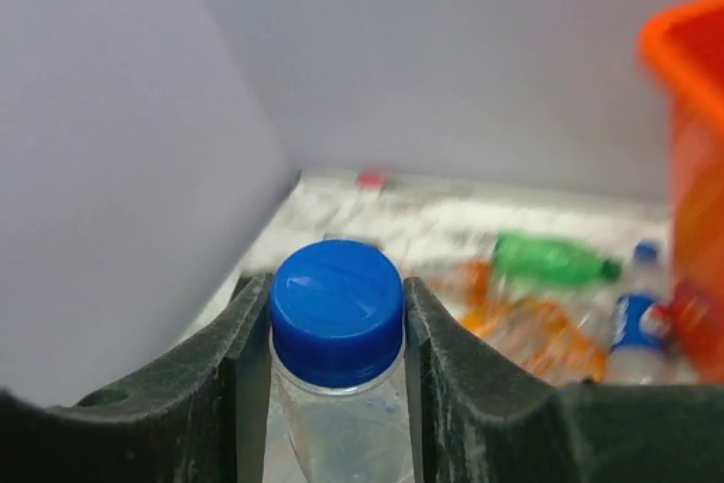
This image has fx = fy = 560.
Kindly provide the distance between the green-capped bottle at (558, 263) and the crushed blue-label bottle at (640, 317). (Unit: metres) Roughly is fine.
0.13 m

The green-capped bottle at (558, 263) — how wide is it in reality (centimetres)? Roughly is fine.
6 cm

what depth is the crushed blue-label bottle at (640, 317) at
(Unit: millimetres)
603 mm

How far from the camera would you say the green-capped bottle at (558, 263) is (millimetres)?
703 mm

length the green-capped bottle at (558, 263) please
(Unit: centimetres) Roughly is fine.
16 cm

